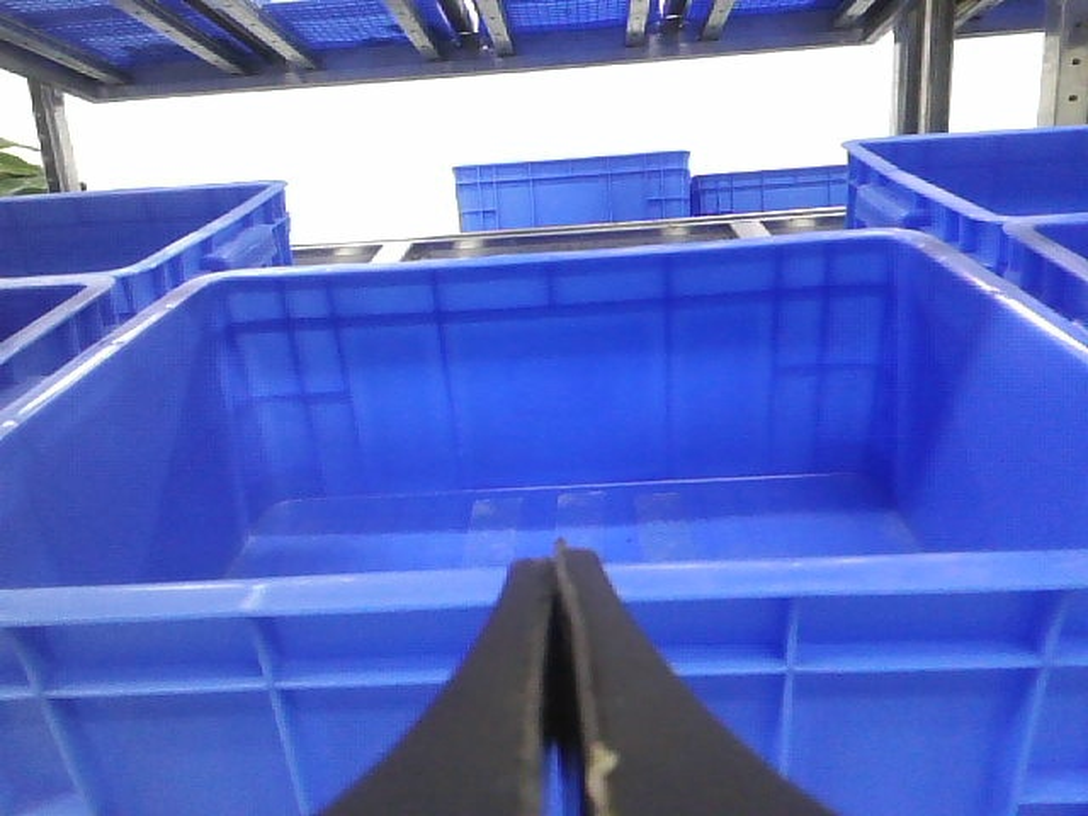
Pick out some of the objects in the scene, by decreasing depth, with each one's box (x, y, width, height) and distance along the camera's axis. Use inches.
blue plastic bin: [692, 165, 155, 51], 71.4 in
blue plastic bin: [454, 151, 236, 80], 59.5 in
blue plastic bin: [0, 182, 291, 136], 33.0 in
blue plastic bin: [847, 128, 241, 144], 31.2 in
blue plastic bin: [0, 231, 1088, 585], 21.2 in
blue plastic bin: [0, 275, 116, 131], 17.4 in
blue plastic bin: [1005, 214, 83, 114], 17.0 in

